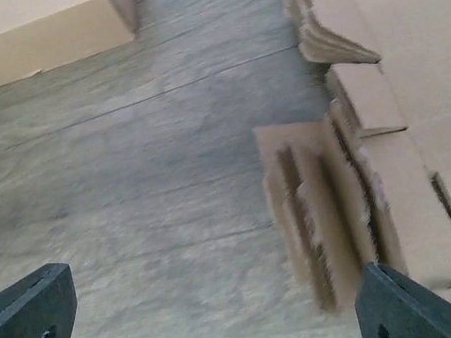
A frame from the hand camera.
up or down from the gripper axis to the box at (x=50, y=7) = up
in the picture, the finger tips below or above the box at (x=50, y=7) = below
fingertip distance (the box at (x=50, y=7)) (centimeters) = 28.5
